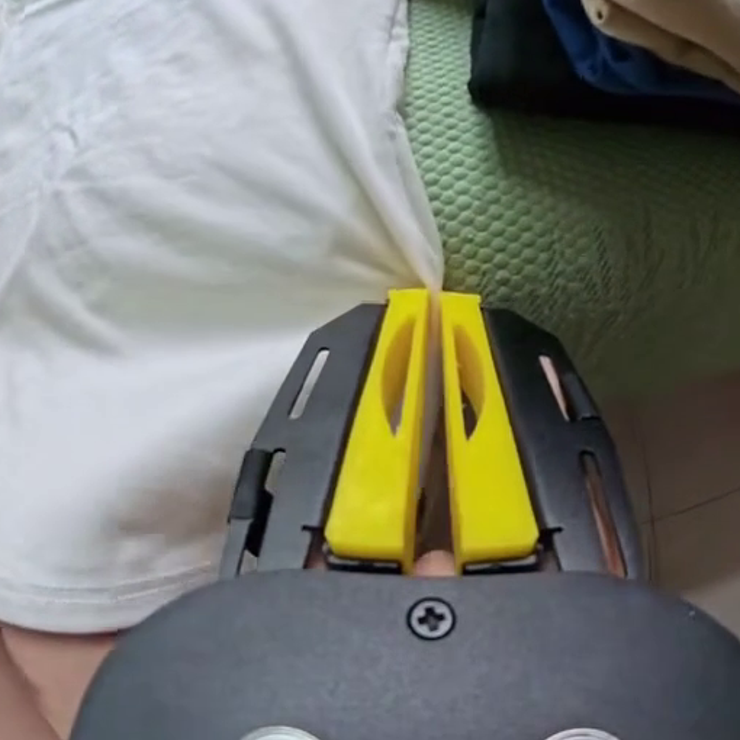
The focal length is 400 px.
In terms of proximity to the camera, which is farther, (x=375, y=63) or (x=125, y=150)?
(x=125, y=150)

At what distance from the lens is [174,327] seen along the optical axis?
21.5 centimetres

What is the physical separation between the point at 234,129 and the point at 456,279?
0.157m

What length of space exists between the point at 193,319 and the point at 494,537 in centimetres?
19.8

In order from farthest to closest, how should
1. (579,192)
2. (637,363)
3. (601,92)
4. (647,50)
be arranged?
(637,363) > (579,192) > (601,92) > (647,50)

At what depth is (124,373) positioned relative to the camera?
219 millimetres

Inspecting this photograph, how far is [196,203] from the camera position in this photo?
0.208 metres

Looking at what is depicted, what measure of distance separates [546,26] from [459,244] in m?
0.120

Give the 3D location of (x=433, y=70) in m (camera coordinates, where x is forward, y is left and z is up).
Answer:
(0.191, -0.030, 0.171)

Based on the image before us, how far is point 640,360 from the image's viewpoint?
0.203 metres

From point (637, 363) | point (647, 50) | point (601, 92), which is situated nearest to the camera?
point (647, 50)

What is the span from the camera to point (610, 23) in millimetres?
90

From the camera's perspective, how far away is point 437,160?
0.185m

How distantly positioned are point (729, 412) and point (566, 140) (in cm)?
78.9

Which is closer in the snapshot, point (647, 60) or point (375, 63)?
point (647, 60)

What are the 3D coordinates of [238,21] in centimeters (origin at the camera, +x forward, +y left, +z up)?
(22.4, 11.0, 24.7)

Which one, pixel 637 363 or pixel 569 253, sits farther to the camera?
pixel 637 363

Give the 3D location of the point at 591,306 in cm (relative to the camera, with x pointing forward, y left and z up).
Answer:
(18.7, -11.4, 3.1)

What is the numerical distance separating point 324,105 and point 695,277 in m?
0.233

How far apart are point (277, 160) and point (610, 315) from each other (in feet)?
0.651

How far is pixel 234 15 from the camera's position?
225mm

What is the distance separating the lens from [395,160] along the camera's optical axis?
183mm

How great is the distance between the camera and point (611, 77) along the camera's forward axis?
0.117 meters
